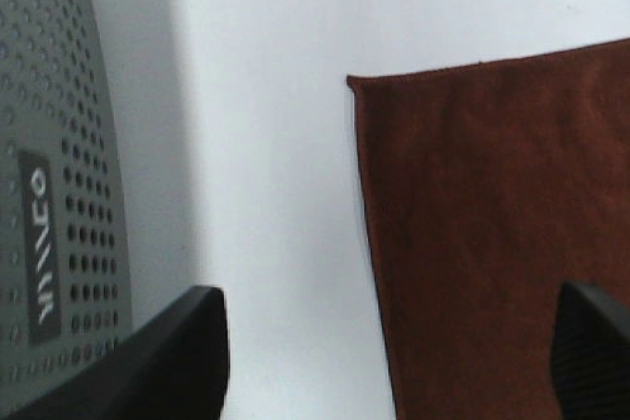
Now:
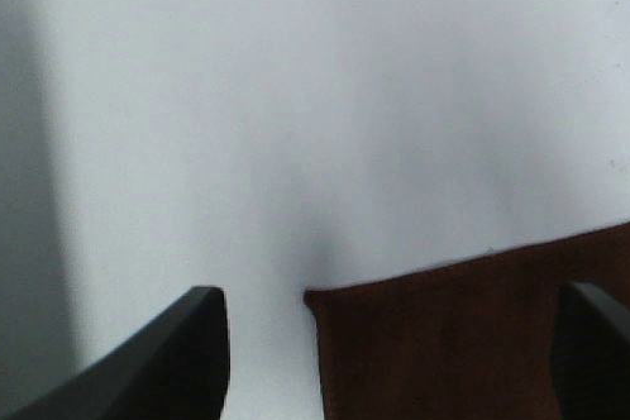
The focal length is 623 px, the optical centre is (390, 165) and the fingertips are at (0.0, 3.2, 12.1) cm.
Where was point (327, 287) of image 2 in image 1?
[362, 75]
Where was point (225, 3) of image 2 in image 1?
out of view
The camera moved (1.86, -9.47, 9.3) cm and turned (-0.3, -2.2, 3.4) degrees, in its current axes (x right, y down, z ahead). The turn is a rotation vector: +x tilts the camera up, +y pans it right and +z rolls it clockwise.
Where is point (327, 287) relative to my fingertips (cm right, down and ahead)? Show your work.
Same point in image 1: (362, 75)
Lens distortion: small
Without the rotation = (362, 75) rotated by (0.3, 2.2, -3.4) degrees = (381, 73)
Parallax in y = 73 - 287 = -214 px
Pixels from centre = 73 - 165 = -92 px
Depth = (focal length × move down - pixels from centre × move ahead) / parallax = (623 × (-9.47) - (-92) × 9.3) / (-214) = (-5899.81 - (-855.6)) / (-214) = -5044.21 / (-214) = 23.6 cm
Right of the camera = (x - centre x) × depth / focal length = (327 - 390) × 23.6 / 623 = -2.4 cm
Down from the camera = (y - centre y) × depth / focal length = (287 - 165) × 23.6 / 623 = 4.6 cm
From the fingertips = (right, down, depth) - fingertips = (-2.4, 4.6, 23.6) - (0.0, 3.2, 12.1) = (-2.4, 1.4, 11.5) cm
If I closed now, would that point be between the fingertips? no
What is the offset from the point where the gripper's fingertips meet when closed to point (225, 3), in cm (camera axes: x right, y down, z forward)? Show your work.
Same point in image 1: out of view, so can't triangulate
Depth ≈ 25.7 cm
Right of the camera = (x - centre x) × depth / focal length = (225 - 390) × 25.7 / 623 = -6.8 cm
Down from the camera = (y - centre y) × depth / focal length = (3 - 165) × 25.7 / 623 = -6.7 cm
From the fingertips = (right, down, depth) - fingertips = (-6.8, -6.7, 25.7) - (0.0, 3.2, 12.1) = (-6.8, -9.9, 13.6) cm
If I closed now, would that point be between the fingertips? no
